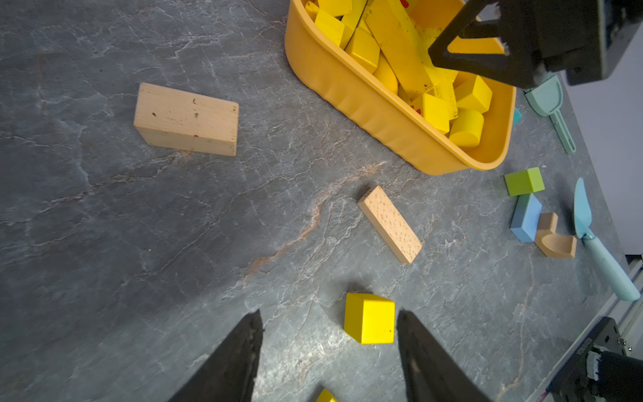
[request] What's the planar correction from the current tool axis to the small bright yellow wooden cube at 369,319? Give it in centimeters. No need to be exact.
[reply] Right by 4 centimeters, down by 7 centimeters
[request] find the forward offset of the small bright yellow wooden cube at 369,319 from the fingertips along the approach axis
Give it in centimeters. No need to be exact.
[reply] 5 centimeters
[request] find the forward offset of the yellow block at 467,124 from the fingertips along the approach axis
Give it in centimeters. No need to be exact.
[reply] 18 centimeters
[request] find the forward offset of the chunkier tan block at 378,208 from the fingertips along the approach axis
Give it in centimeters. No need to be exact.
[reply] 13 centimeters
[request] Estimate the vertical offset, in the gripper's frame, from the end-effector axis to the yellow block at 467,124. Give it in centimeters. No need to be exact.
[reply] Up by 4 centimeters
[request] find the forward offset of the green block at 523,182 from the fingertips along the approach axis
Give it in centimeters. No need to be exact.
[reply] 22 centimeters
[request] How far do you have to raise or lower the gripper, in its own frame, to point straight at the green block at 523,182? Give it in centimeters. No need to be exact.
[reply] Down by 3 centimeters
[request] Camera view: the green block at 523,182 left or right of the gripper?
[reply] Right
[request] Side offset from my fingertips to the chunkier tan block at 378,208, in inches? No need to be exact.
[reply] Right by 2 inches
